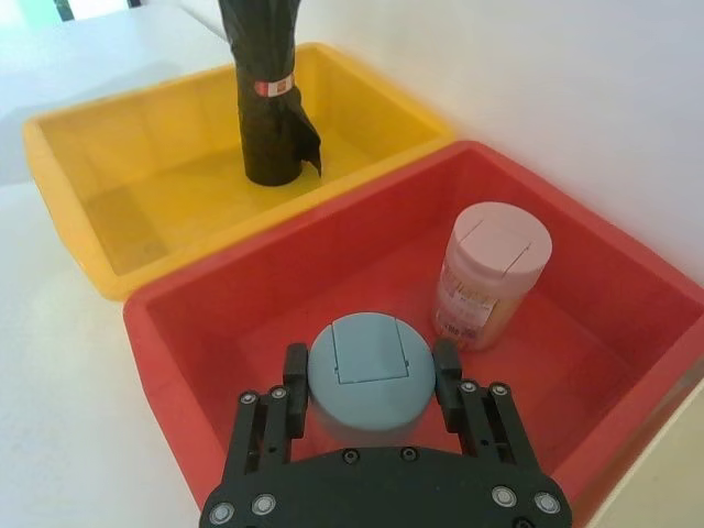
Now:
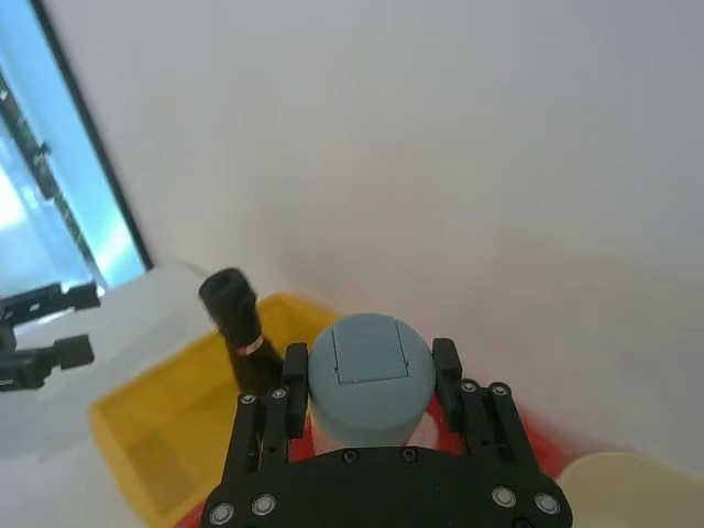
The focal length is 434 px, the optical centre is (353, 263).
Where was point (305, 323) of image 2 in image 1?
[349, 90]
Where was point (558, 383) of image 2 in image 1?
out of view
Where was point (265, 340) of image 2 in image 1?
[294, 88]
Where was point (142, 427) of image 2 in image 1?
[106, 176]
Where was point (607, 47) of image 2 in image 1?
out of view
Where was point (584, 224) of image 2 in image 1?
out of view
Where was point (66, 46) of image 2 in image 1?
out of view
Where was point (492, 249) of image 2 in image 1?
out of view
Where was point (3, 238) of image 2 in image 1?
out of view
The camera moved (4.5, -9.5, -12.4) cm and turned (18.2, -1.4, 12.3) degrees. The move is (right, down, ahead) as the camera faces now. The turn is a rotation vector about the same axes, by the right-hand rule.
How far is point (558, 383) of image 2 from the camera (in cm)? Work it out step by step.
Match in image 1: out of view, so can't triangulate
Depth ≈ 33.8 cm
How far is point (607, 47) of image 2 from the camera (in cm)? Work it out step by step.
Match in image 1: out of view, so can't triangulate
Depth ≈ 21.3 cm
